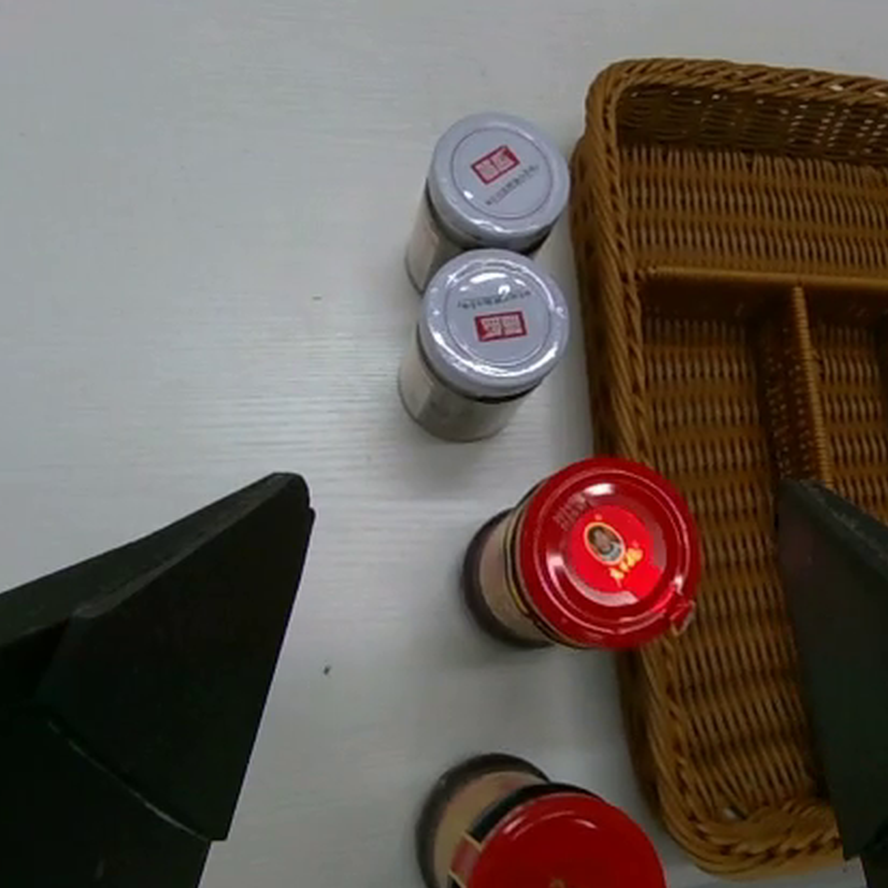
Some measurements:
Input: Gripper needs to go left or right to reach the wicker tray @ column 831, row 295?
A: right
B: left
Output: A: right
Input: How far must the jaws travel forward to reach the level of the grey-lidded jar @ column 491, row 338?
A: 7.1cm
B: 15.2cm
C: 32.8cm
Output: B: 15.2cm
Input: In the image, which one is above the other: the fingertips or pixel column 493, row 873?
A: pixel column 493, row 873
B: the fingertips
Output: B: the fingertips
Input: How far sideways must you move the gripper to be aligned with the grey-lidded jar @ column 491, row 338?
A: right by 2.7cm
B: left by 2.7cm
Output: B: left by 2.7cm
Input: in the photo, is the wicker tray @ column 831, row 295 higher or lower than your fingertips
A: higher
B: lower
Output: A: higher
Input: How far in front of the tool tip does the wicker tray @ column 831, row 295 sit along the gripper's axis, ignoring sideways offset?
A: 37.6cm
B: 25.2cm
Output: B: 25.2cm
